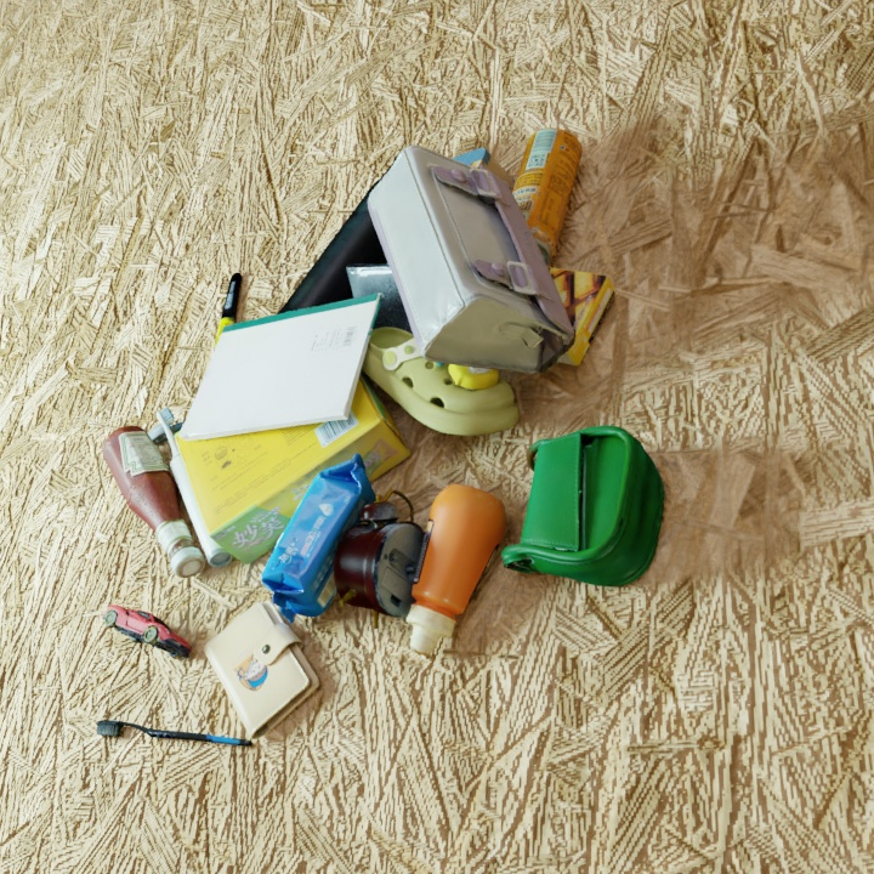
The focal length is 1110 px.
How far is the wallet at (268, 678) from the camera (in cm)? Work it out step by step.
Edges: (237, 616), (286, 715)
Real size ~ 10.3 cm
Size in pixels = sqrt((286 - 237)**2 + (715 - 616)**2) = 110 px
Depth = focal length * real size / size in pixels = 1110 * 10.3 / 110 = 103.9 cm
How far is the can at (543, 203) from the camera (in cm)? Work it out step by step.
Edges: (577, 139), (545, 260)
Real size ~ 12.8 cm
Size in pixels = sqrt((577 - 545)**2 + (260 - 139)**2) = 125 px
Depth = focal length * real size / size in pixels = 1110 * 12.8 / 125 = 113.7 cm
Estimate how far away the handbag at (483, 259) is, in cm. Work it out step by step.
Edges: (415, 147), (510, 372)
Real size ~ 22.4 cm
Size in pixels = sqrt((510 - 415)**2 + (372 - 147)**2) = 244 px
Depth = focal length * real size / size in pixels = 1110 * 22.4 / 244 = 101.9 cm
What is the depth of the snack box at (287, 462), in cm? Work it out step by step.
Edges: (198, 511), (380, 401)
Real size ~ 21.7 cm
Size in pixels = sqrt((380 - 198)**2 + (511 - 401)**2) = 213 px
Depth = focal length * real size / size in pixels = 1110 * 21.7 / 213 = 113.1 cm
